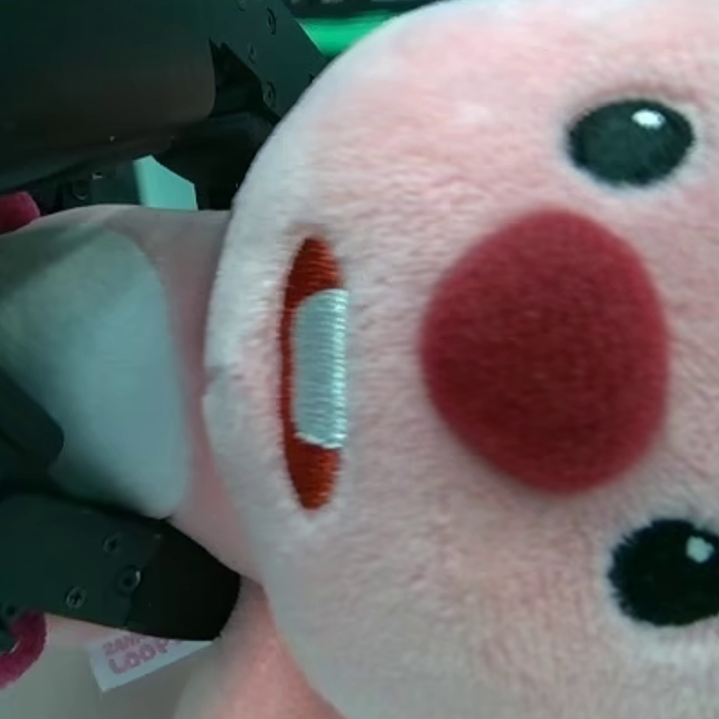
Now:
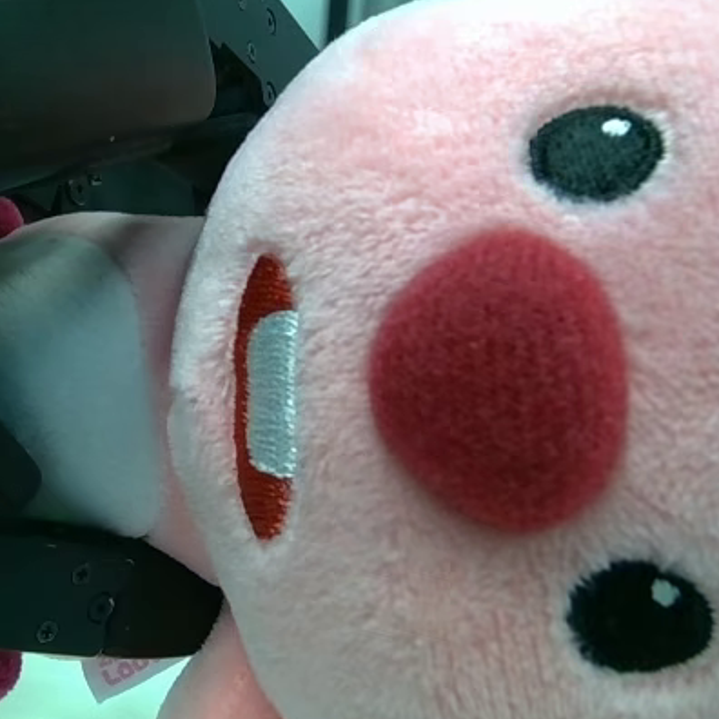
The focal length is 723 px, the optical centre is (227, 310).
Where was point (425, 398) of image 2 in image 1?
moved
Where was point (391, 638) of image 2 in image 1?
moved
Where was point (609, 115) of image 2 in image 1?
moved
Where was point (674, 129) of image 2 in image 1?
moved
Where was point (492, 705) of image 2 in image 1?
moved
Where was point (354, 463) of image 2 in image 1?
moved
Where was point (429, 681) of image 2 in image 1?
moved
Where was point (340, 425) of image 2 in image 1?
moved
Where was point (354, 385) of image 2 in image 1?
moved
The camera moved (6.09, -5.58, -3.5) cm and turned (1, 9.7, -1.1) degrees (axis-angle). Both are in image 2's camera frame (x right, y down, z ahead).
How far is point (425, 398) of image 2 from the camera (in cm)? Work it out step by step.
Same point in image 1: it moved, so can't triangulate
Depth: about 6.2 cm
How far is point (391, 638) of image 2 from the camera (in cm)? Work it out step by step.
Same point in image 1: it moved, so can't triangulate
Depth: about 6.5 cm
